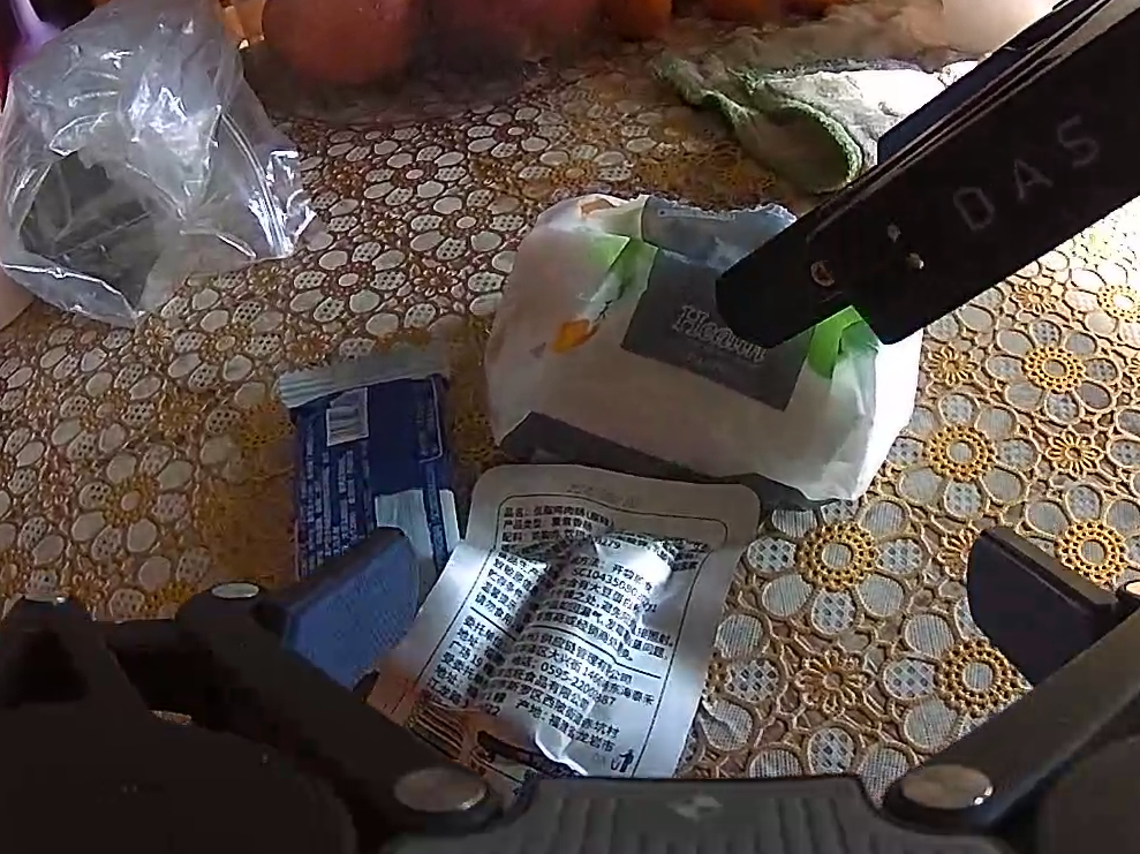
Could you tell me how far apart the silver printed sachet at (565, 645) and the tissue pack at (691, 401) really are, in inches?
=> 2.9 inches
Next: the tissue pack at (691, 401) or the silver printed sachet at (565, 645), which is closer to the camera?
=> The silver printed sachet
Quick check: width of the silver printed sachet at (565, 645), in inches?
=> 2.4 inches
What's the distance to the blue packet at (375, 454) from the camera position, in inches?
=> 8.3 inches
